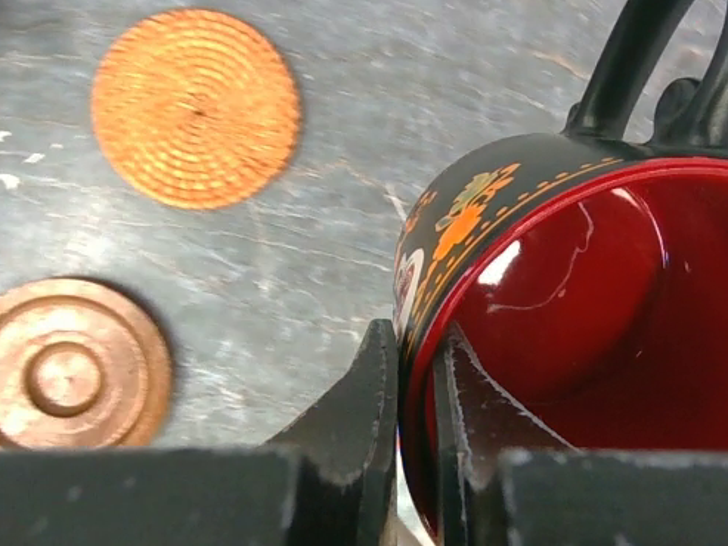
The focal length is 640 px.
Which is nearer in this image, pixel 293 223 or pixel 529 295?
pixel 529 295

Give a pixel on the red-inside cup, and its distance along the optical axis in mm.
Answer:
(690, 303), 171 mm

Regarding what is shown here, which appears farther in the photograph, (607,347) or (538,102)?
(538,102)

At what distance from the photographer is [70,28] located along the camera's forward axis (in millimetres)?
351

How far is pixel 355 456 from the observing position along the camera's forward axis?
74 mm

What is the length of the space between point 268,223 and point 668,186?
0.793 feet

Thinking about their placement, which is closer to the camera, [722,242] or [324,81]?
[722,242]

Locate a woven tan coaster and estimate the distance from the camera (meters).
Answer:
[197, 108], 0.353 meters

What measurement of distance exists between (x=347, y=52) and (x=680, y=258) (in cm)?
24.5

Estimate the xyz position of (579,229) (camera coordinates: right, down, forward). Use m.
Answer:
(0.063, -0.013, 0.180)

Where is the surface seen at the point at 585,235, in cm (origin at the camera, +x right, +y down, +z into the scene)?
(6.5, -1.1, 18.0)

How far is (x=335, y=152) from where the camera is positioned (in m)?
0.364

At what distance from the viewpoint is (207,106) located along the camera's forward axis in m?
0.354

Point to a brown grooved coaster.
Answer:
(62, 363)

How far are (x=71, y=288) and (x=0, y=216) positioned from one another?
2.15 inches

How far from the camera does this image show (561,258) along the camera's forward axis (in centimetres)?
18.2

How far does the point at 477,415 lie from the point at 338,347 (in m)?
0.287

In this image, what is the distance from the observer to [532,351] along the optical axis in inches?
7.40

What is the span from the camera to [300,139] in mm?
362

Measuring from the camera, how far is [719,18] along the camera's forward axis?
0.375m
